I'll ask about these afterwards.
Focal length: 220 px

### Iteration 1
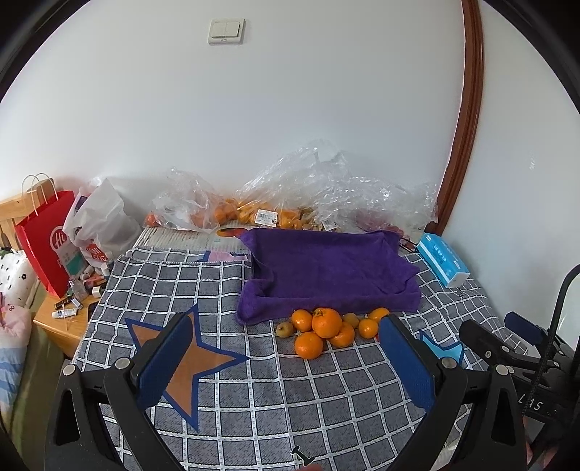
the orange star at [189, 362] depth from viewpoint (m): 0.252
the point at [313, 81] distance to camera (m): 0.450
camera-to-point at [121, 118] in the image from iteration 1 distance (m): 0.414
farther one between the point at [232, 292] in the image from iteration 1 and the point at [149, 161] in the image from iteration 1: point at [149, 161] in the image from iteration 1

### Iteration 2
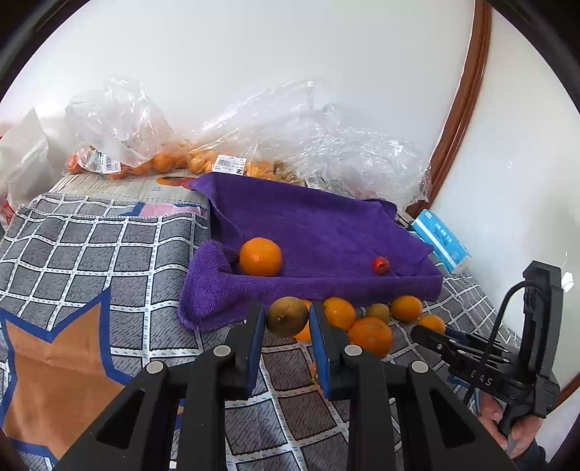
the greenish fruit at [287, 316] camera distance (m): 0.116

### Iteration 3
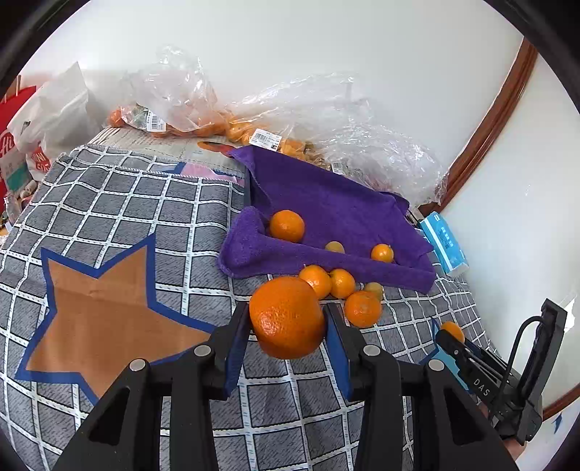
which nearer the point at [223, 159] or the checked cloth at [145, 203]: checked cloth at [145, 203]
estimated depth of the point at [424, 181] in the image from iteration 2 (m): 0.507
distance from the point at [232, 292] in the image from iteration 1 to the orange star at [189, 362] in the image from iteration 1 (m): 0.142
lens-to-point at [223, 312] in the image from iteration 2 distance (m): 0.155
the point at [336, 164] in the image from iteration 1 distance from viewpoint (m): 0.573
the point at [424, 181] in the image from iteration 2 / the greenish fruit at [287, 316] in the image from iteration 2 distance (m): 0.590
